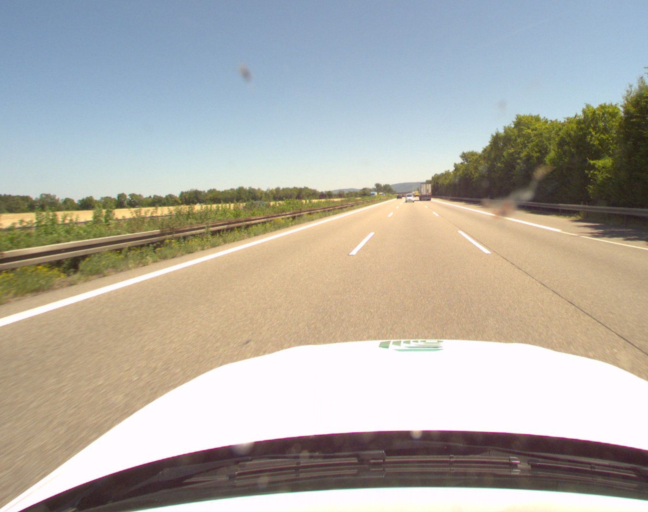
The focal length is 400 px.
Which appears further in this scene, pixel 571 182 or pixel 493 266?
pixel 571 182

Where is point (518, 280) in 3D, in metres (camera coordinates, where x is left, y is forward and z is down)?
(-3.33, 6.42, 0.46)

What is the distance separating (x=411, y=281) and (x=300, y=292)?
185cm

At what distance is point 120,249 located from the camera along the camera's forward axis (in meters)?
10.6

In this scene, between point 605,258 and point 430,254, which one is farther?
point 430,254

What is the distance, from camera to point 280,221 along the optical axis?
2003 centimetres

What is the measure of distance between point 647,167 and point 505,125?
32.9 metres

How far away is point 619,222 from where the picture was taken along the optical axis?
16443mm

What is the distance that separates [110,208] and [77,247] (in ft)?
9.60

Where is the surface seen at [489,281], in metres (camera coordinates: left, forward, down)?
(-2.82, 6.46, 0.45)

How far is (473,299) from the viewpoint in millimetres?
5509

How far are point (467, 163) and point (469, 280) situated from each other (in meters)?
69.3

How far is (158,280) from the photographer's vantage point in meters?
8.30

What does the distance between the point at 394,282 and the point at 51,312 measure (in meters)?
4.85

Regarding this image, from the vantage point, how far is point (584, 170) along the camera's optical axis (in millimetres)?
21310

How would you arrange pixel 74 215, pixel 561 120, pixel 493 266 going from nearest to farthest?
pixel 493 266, pixel 74 215, pixel 561 120

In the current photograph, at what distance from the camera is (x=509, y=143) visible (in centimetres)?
4472

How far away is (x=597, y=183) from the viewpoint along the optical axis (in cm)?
1965

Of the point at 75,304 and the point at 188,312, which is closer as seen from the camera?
the point at 188,312

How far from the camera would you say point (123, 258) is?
10401mm

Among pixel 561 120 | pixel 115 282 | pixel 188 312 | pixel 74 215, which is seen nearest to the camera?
pixel 188 312

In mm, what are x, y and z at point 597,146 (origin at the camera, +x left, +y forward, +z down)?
(-17075, 21360, -6545)

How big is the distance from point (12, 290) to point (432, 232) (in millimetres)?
11820
